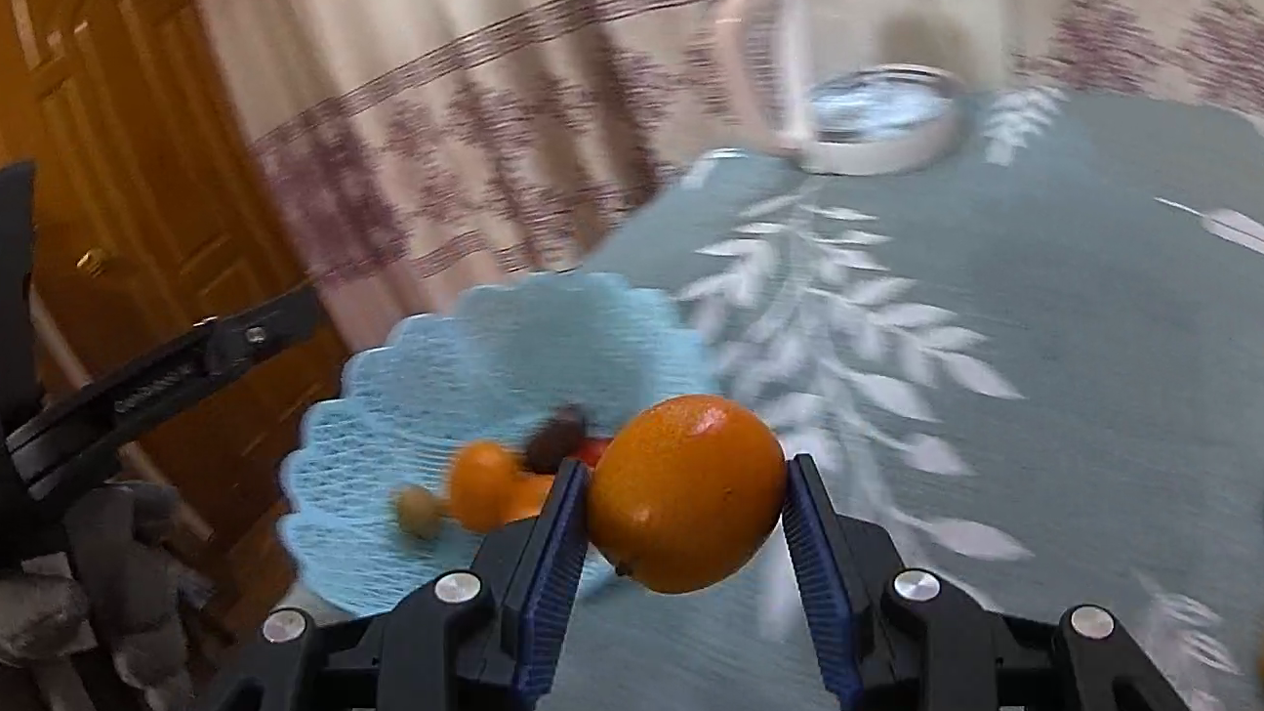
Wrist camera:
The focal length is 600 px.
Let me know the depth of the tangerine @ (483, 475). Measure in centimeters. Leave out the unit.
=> 25.2
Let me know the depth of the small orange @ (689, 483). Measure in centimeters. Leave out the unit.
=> 10.4
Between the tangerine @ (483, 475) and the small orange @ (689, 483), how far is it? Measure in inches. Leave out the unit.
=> 7.0
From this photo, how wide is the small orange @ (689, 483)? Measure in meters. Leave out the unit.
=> 0.035
